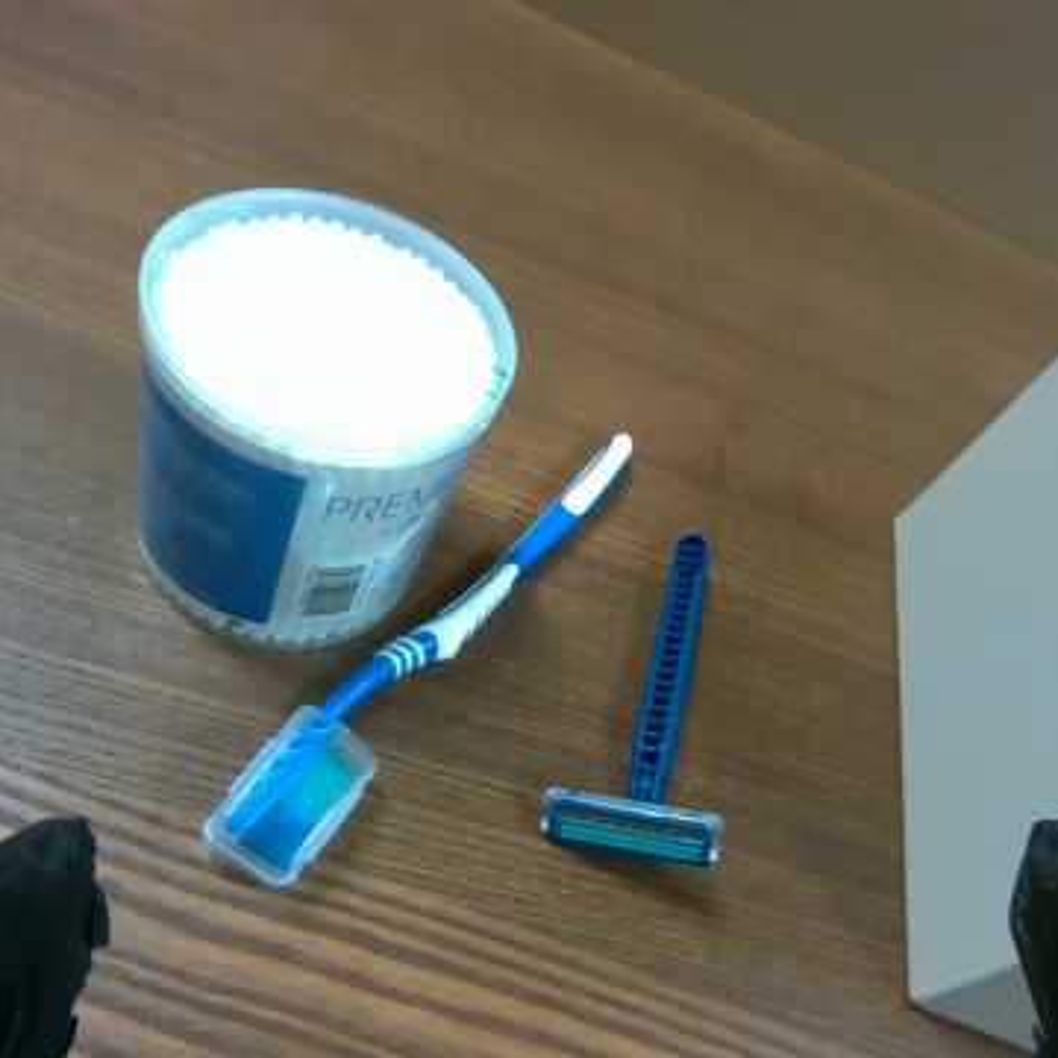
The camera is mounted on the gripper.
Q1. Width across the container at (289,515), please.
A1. roughly 7.2 cm

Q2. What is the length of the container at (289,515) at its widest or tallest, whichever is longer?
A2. roughly 10.8 cm

